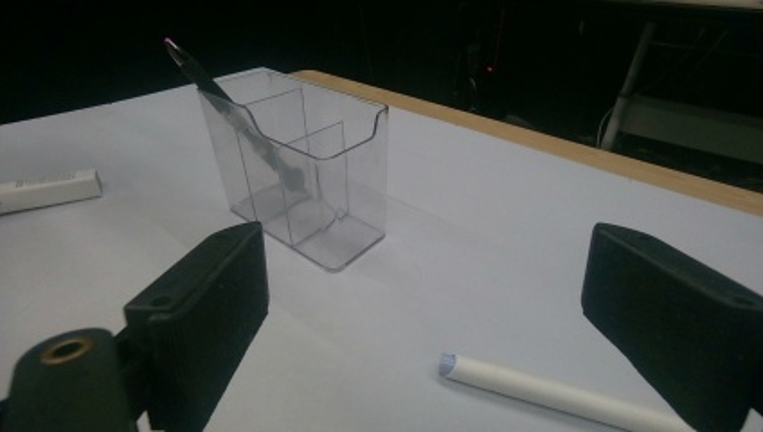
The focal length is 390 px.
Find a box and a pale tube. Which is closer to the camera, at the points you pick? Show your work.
Box: pixel (319, 175), depth ~ 22.1 cm
Pale tube: pixel (497, 378), depth ~ 19.0 cm
Compare the depths: 19.0 < 22.1
Answer: pale tube
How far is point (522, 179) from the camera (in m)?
0.377
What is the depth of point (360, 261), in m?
0.276
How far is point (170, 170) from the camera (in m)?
0.383
